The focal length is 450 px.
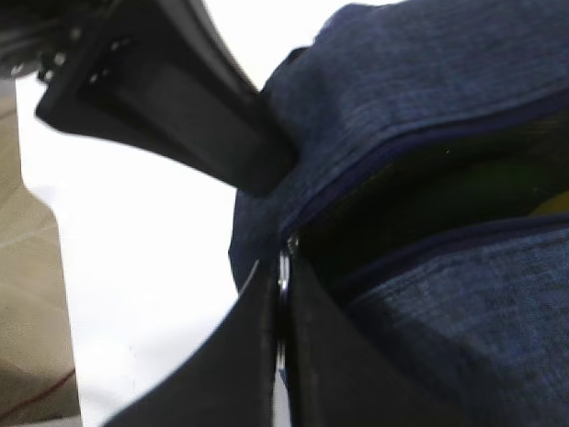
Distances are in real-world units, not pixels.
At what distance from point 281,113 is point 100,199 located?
0.271 metres

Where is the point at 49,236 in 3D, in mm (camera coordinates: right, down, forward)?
(-673, 65, 1305)

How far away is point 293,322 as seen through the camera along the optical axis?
0.295 ft

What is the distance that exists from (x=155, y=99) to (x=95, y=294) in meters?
0.231

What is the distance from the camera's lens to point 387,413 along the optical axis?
5.9 cm

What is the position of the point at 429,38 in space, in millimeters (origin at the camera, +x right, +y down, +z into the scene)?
(46, -56, 142)

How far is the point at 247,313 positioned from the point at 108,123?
0.278ft

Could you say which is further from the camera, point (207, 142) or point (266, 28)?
point (266, 28)

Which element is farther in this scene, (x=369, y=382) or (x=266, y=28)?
(x=266, y=28)

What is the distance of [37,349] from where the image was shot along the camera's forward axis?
1.135 m

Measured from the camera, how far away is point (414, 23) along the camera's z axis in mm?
143

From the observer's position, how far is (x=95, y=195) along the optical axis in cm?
38.0

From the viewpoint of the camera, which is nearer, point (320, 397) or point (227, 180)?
point (320, 397)

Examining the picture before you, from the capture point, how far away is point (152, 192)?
374 mm

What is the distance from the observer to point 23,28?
12.2 centimetres

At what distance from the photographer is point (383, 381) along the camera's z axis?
0.068 meters

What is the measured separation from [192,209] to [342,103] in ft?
0.790

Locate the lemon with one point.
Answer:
[554, 201]
